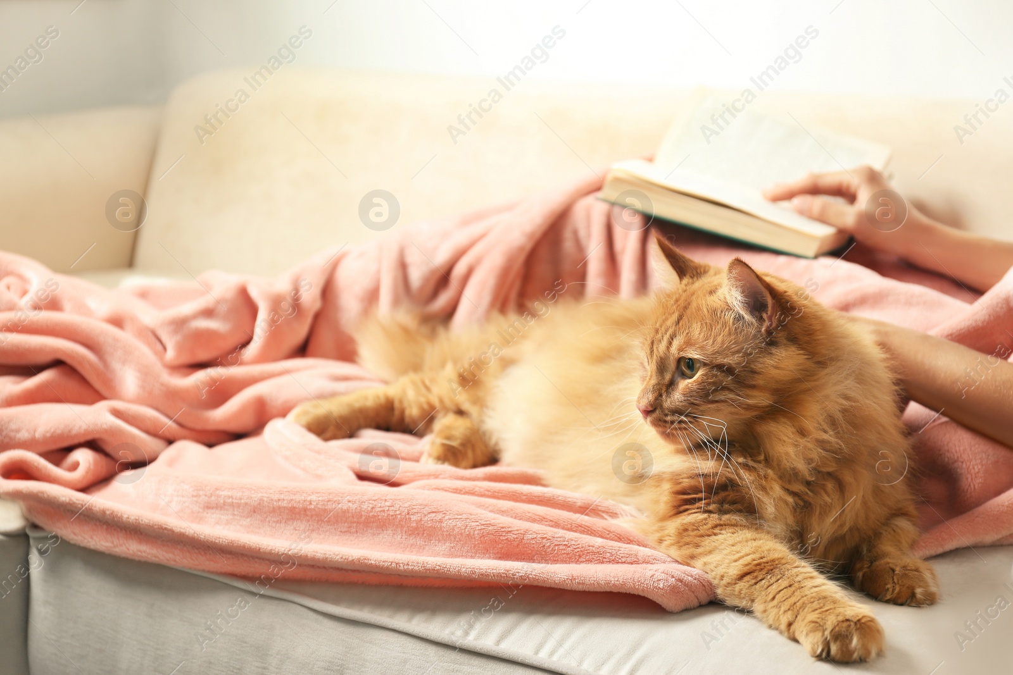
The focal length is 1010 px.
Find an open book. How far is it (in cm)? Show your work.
Location: (737, 175)
Edges: (606, 177), (884, 167)
Apparent span = √((884 − 606)² + (177 − 167)²) = 278 px
Real span ≈ 24.6 cm
Distance from the camera = focal length × real span ÷ apparent span = 1010 × 24.6 ÷ 278 = 89.4 cm
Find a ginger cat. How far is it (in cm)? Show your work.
Location: (683, 434)
Edges: (364, 328), (911, 510)
Apparent span = √((911 − 364)² + (510 − 328)²) = 576 px
Real span ≈ 36.5 cm
Distance from the camera = focal length × real span ÷ apparent span = 1010 × 36.5 ÷ 576 = 64.0 cm
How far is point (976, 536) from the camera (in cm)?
65.6
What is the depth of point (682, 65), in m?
1.104
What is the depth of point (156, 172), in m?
1.234
